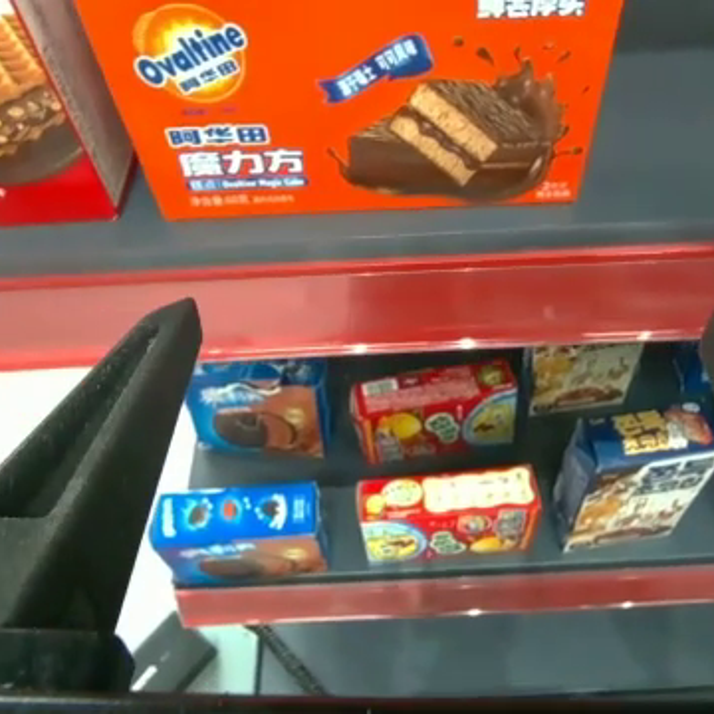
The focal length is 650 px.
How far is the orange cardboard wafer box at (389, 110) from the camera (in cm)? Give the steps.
Actual size ≈ 17.2 cm
Edge pixels: (119, 110), (597, 110)
Apparent size = 597 - 119 = 478 px
Distance from the camera = focal length · actual size / apparent size = 650 · 17.2 / 478 = 23.4 cm
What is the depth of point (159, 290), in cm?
27.2
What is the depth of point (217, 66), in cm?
21.9
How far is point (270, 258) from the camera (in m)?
0.269
